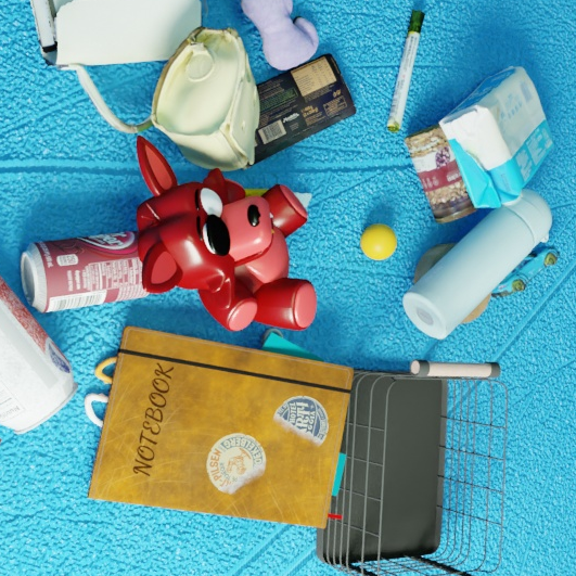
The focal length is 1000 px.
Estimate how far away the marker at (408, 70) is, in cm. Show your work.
Edges: (418, 10), (392, 132)
True span across the line of sight ~ 14.3 cm
Apparent span = sqrt((418 - 392)**2 + (132 - 10)**2) = 125 px
Depth = focal length * true span / apparent span = 1000 * 14.3 / 125 = 114.4 cm
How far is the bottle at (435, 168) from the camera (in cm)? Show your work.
Edges: (421, 130), (457, 219)
True span across the line of sight ~ 11.0 cm
Apparent span = sqrt((457 - 421)**2 + (219 - 130)**2) = 96 px
Depth = focal length * true span / apparent span = 1000 * 11.0 / 96 = 114.6 cm
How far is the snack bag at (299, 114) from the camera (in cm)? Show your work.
Edges: (254, 159), (355, 108)
True span across the line of sight ~ 12.0 cm
Apparent span = sqrt((355 - 254)**2 + (159 - 108)**2) = 113 px
Depth = focal length * true span / apparent span = 1000 * 12.0 / 113 = 106.2 cm
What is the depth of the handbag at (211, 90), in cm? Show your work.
Edges: (204, 28), (205, 168)
True span across the line of sight ~ 13.3 cm
Apparent span = sqrt((205 - 204)**2 + (168 - 28)**2) = 140 px
Depth = focal length * true span / apparent span = 1000 * 13.3 / 140 = 95.0 cm
